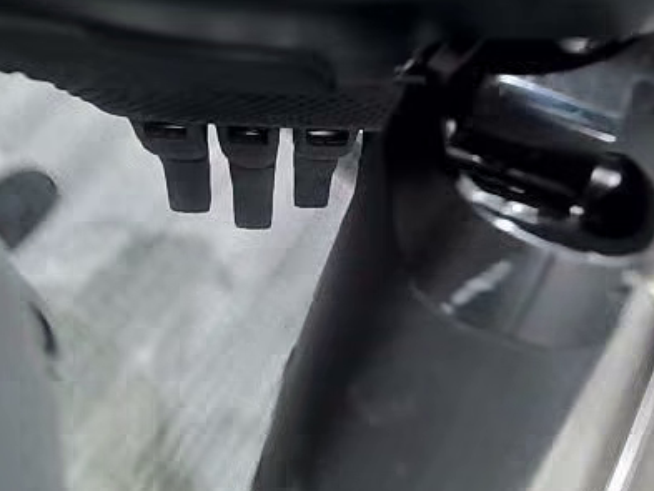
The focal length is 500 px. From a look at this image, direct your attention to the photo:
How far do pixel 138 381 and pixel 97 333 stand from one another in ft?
0.236

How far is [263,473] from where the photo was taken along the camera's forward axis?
0.379 ft

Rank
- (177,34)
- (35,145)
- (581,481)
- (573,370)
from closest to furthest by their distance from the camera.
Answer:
1. (177,34)
2. (573,370)
3. (35,145)
4. (581,481)

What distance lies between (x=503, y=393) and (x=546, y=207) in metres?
0.031

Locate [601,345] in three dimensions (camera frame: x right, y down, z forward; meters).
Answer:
(0.042, 0.015, 0.081)

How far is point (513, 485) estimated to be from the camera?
92 mm

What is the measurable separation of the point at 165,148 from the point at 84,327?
0.510 meters

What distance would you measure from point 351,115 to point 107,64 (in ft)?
0.122

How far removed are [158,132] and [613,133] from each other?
0.084m

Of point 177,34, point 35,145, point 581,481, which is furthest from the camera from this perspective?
point 581,481

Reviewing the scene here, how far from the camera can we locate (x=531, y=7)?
56mm

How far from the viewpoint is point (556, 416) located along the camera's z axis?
0.087 m

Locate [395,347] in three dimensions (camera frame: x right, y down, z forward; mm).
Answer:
(11, 17, 85)

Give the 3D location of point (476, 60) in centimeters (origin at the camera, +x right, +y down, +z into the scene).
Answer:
(2.0, -2.5, 6.8)

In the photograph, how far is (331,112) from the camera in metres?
0.081

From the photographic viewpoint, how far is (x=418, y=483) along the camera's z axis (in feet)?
0.310

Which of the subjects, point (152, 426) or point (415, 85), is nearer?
point (415, 85)

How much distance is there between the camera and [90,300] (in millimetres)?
562

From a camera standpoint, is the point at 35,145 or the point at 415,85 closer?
the point at 415,85

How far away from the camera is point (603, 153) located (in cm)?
7.1

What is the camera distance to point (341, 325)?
9.3 centimetres

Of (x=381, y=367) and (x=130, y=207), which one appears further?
(x=130, y=207)

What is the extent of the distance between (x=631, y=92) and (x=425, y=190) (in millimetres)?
30
